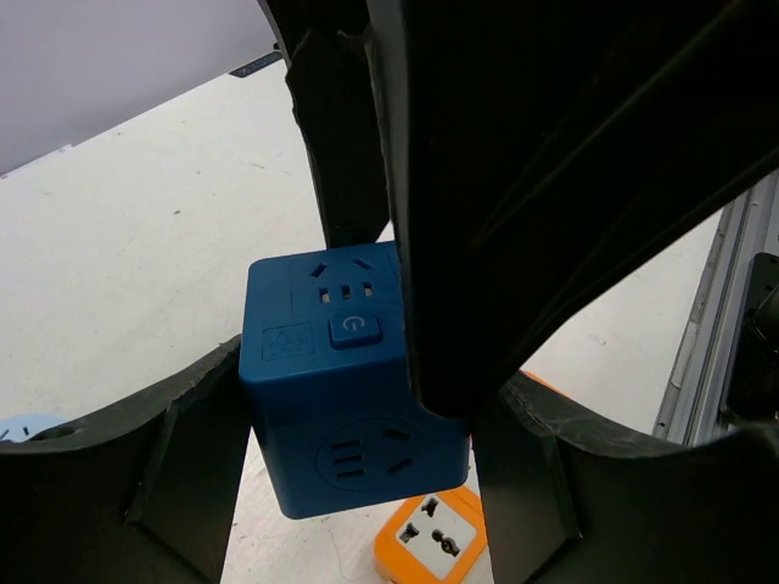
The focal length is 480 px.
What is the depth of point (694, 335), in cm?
39.0
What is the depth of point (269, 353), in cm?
11.7
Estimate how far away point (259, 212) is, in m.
0.506
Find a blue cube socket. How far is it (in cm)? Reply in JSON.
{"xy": [347, 438], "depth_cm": 12.4}
